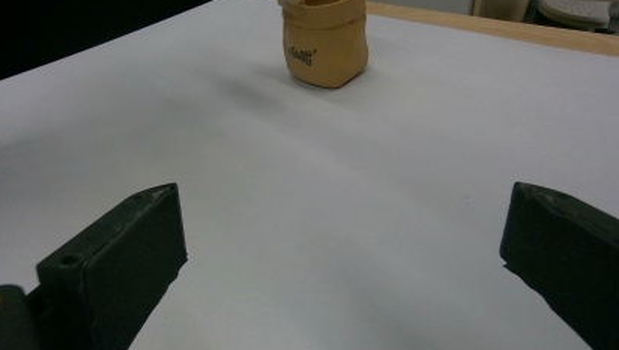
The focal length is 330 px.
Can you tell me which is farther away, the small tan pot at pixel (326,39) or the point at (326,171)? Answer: The small tan pot at pixel (326,39).
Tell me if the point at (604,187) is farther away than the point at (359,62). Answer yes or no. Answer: No.
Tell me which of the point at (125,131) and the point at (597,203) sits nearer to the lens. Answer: The point at (597,203).
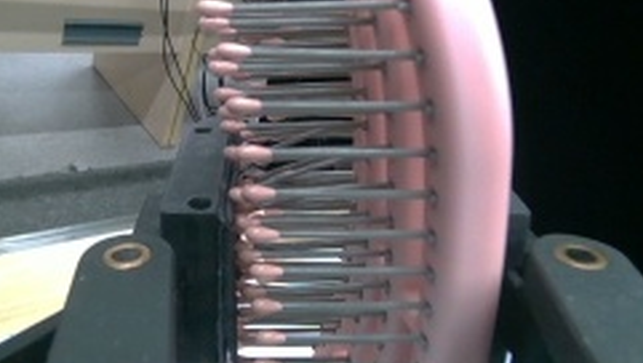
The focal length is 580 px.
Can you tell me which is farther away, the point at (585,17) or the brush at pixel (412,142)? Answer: The point at (585,17).
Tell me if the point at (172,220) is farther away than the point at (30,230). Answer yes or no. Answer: No.
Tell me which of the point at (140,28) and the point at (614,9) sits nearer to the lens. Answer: The point at (614,9).
